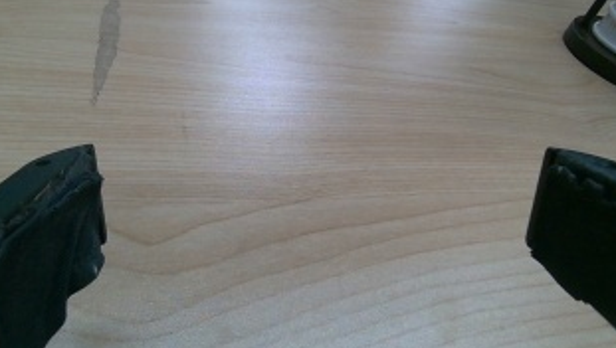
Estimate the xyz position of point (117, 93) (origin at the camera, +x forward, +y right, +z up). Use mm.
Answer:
(171, -79, 33)

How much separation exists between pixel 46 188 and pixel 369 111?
0.532ft

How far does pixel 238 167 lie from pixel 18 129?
8.1 centimetres

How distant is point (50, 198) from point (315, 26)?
21.6 cm

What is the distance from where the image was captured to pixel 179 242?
0.133 m

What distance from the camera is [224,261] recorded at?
0.436 feet

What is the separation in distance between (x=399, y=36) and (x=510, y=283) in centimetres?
16.9

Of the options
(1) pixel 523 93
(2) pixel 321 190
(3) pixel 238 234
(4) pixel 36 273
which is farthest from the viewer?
(1) pixel 523 93

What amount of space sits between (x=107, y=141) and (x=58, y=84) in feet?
0.131

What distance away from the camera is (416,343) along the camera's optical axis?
0.133 meters

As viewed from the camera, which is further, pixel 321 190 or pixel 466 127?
pixel 466 127

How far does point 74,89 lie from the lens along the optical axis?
0.546 feet

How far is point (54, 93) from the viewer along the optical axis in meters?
0.162

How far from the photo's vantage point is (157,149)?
0.157 meters

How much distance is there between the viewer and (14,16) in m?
0.188

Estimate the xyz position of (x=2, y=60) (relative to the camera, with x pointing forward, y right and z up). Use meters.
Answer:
(0.167, -0.128, 0.048)

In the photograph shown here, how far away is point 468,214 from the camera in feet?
0.580

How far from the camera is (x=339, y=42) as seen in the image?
0.810 ft

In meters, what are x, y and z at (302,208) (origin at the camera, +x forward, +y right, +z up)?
(0.156, -0.003, -0.012)

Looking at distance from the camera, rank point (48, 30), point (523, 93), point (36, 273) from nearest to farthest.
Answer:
point (36, 273), point (48, 30), point (523, 93)

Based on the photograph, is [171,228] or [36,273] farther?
[171,228]

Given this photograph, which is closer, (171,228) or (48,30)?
(171,228)

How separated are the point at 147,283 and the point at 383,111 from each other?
0.446 feet
